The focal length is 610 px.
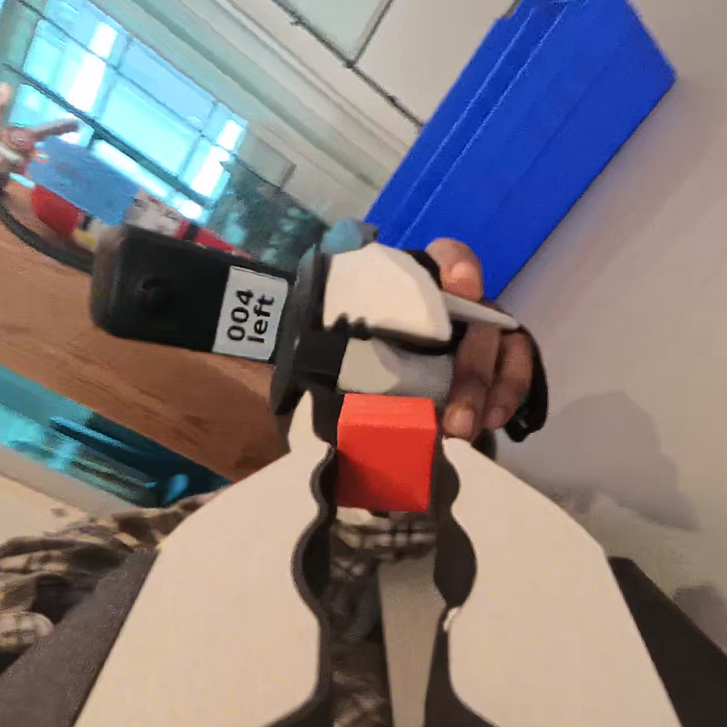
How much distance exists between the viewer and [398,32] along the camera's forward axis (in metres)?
4.89

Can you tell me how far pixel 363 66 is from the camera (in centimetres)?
500.2

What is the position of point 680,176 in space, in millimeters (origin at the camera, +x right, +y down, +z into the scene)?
(207, -112, 429)

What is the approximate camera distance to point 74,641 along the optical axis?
2.88 inches

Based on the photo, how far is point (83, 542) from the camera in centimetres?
43.5

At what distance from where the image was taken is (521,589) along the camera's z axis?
0.269 feet

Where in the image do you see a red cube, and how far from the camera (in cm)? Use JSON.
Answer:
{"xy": [384, 467], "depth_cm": 12.9}

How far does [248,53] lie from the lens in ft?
15.09

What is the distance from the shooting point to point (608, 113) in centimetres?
50.9

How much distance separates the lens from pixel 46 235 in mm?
823
